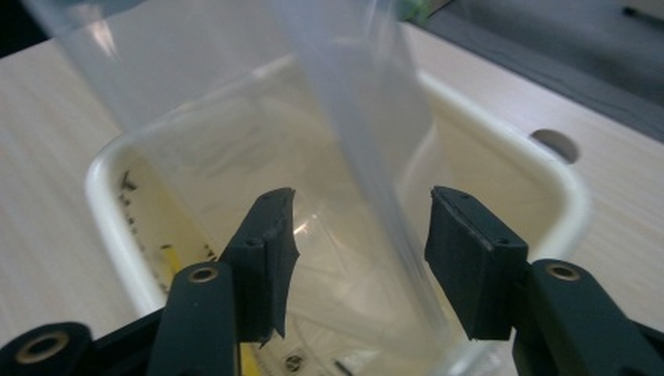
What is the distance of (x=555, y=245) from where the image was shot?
12.1 centimetres

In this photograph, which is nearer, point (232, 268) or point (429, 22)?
point (232, 268)

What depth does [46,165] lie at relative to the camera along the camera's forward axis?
0.313 metres

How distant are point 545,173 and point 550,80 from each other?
1.734 meters

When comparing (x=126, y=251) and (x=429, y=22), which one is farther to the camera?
(x=429, y=22)

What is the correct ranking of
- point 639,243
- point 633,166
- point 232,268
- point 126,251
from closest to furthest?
point 232,268, point 126,251, point 639,243, point 633,166

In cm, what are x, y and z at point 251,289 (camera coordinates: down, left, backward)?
(2.2, 1.7, -7.2)

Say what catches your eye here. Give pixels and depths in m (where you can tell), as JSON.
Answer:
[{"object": "clear plastic bag", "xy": [353, 101]}, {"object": "cream plastic bin", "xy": [501, 130], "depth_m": 0.156}]

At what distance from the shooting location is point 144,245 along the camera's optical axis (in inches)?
4.99

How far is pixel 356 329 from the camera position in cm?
24.3

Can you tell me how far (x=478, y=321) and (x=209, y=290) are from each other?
0.196 ft

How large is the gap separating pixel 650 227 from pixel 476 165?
249mm

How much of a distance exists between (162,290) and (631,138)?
0.471 meters

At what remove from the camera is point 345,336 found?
0.791 ft

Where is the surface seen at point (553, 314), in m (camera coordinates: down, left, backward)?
(0.021, -0.037, -0.056)

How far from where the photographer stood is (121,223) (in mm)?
124

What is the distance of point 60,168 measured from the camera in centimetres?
31.2

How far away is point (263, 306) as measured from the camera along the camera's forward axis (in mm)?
73
